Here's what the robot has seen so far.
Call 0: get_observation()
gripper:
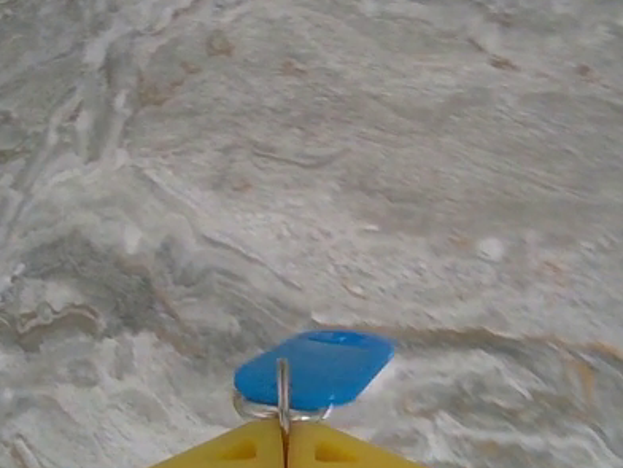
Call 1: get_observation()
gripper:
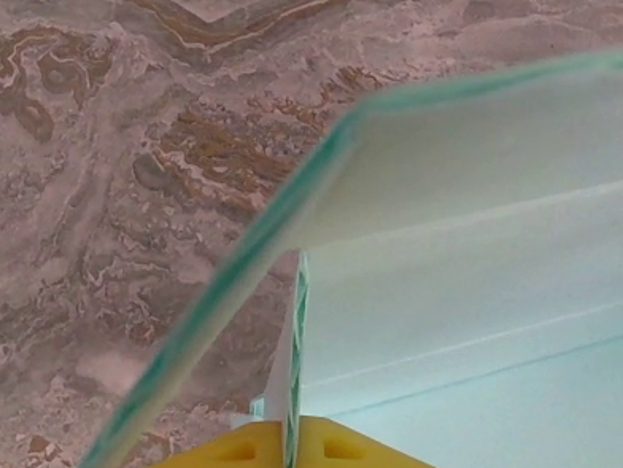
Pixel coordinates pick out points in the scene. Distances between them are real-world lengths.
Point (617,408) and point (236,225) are 14.2 centimetres apart.
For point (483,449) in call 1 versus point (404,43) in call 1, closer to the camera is point (483,449) in call 1.
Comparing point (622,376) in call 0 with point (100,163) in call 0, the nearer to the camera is point (622,376) in call 0.
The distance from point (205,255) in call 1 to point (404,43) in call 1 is 12.1 centimetres.
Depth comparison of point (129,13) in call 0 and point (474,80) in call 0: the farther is point (129,13) in call 0.
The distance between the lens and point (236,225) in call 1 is 22.0 centimetres.
